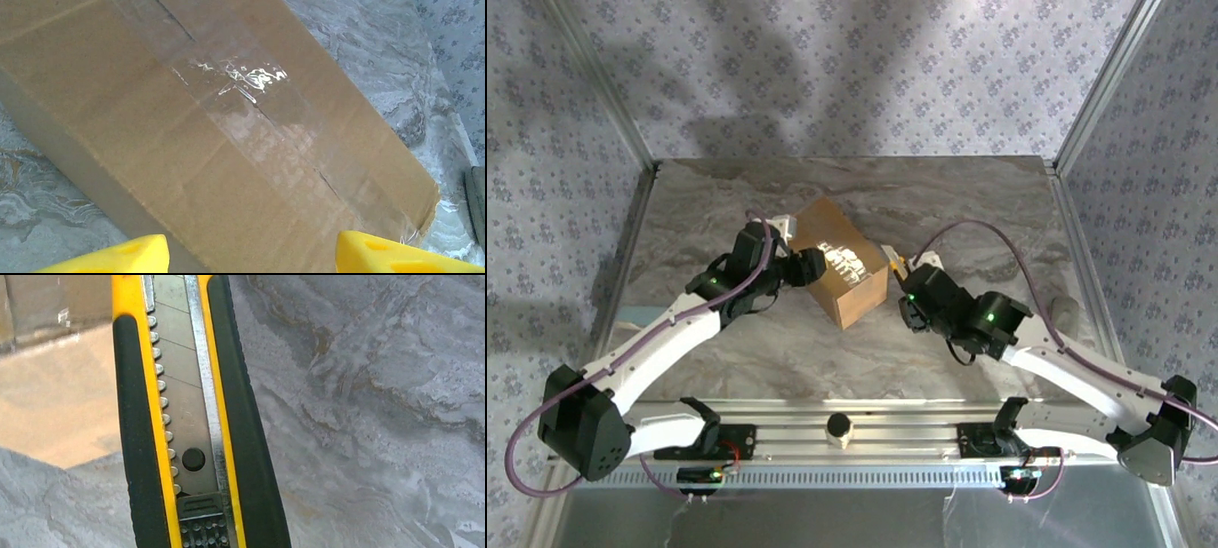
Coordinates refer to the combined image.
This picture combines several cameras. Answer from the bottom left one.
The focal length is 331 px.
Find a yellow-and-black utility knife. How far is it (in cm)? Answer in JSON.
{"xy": [189, 452], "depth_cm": 7.7}
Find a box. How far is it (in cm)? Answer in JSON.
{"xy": [22, 291], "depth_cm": 13.6}
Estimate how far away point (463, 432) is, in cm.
29.5
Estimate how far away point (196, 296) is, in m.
0.081
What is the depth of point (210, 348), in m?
0.078
